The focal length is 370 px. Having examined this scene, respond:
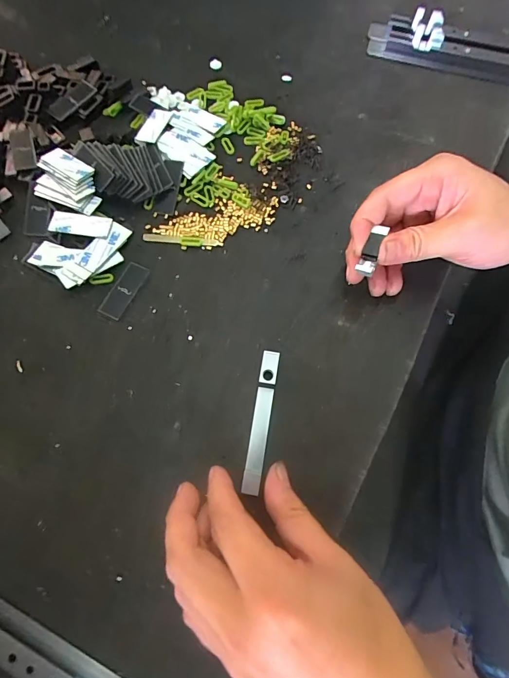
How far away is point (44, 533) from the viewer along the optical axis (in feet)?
0.810

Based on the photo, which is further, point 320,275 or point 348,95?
point 348,95

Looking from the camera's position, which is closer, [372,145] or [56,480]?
[56,480]

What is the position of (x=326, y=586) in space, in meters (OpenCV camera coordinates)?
(0.036, 0.123, 0.183)

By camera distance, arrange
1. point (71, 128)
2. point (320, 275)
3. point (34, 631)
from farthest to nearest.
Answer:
point (71, 128), point (320, 275), point (34, 631)

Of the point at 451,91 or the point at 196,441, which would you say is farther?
the point at 451,91

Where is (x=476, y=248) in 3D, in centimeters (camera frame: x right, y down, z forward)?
(14.9, -6.1, 24.7)

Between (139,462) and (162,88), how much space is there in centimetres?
35.5

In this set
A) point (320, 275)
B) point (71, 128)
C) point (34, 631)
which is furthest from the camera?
point (71, 128)

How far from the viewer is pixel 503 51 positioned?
368 mm

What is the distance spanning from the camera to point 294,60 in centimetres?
37.8

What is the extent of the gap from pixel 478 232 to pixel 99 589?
0.337 meters

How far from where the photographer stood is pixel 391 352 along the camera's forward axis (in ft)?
0.942

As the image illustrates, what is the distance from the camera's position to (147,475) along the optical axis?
0.842 feet

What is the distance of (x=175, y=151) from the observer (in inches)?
13.07

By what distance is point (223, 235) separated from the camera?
0.319 m

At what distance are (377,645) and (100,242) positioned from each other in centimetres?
32.0

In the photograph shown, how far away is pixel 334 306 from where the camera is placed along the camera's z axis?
0.298 meters

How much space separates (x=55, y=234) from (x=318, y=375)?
0.814 ft

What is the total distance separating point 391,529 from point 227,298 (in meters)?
0.273

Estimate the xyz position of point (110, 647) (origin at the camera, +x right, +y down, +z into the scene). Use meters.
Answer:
(-0.089, 0.191, 0.227)

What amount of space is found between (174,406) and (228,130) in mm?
266

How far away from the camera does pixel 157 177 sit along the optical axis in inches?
12.69
